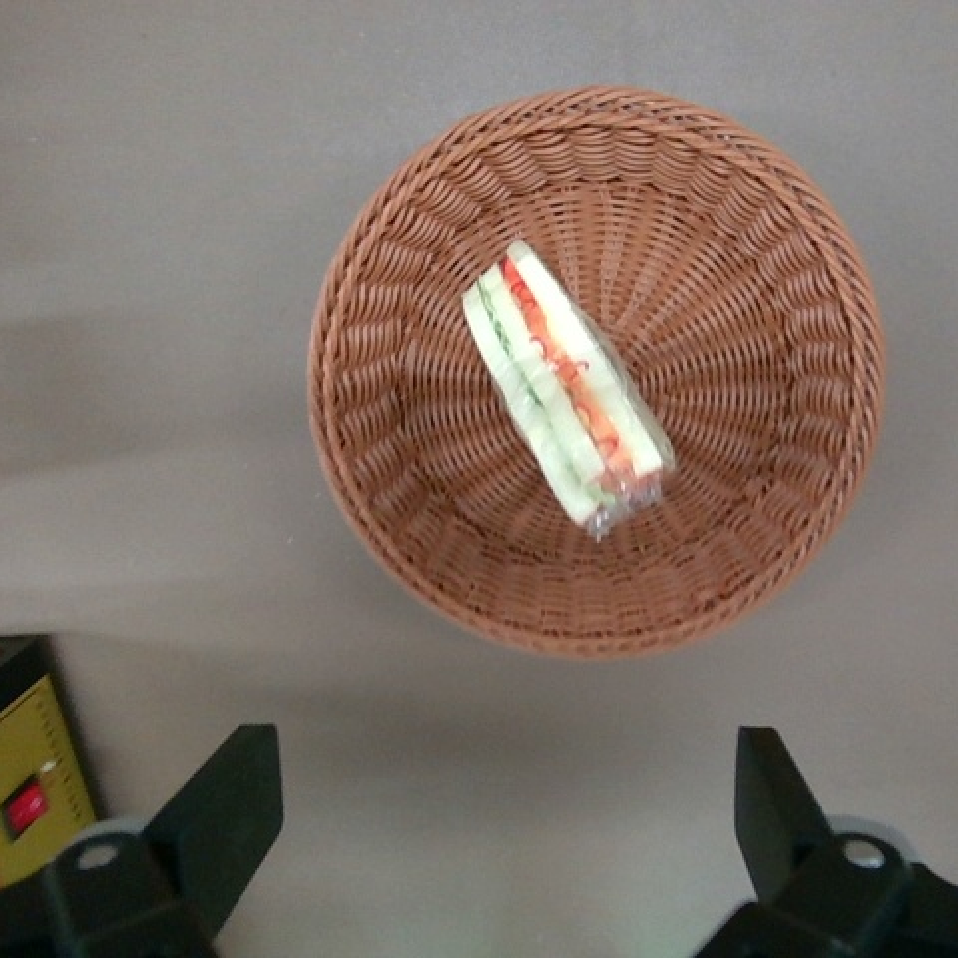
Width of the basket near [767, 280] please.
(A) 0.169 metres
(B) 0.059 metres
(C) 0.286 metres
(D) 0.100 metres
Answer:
C
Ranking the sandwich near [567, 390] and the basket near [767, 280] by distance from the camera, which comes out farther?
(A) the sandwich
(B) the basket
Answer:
B
